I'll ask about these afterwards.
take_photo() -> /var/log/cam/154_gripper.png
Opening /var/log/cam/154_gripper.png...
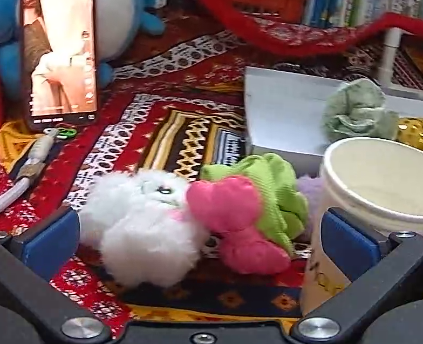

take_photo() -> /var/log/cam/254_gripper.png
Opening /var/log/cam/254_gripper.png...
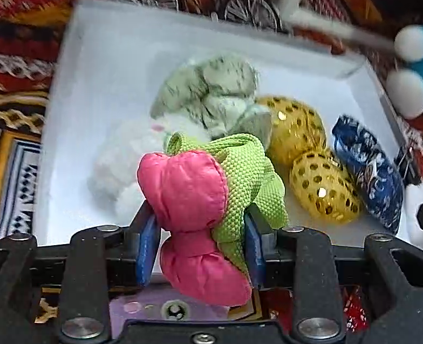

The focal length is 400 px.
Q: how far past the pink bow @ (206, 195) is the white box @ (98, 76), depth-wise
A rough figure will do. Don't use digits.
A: one hundred sixty-nine millimetres
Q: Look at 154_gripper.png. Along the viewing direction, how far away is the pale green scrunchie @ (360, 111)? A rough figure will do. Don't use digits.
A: three hundred ninety-three millimetres
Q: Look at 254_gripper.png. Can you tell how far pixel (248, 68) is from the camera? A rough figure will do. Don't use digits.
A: two hundred seventy-five millimetres
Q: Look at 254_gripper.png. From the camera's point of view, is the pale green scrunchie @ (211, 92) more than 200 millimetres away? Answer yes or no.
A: yes
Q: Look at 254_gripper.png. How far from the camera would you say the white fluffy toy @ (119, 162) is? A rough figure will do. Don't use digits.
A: two hundred thirty-seven millimetres
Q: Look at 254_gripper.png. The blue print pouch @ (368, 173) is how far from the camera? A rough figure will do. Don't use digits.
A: two hundred seventy-six millimetres
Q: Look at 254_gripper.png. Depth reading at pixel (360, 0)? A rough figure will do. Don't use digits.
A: four hundred fifty-two millimetres
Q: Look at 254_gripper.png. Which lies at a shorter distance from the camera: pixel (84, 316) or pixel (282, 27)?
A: pixel (84, 316)
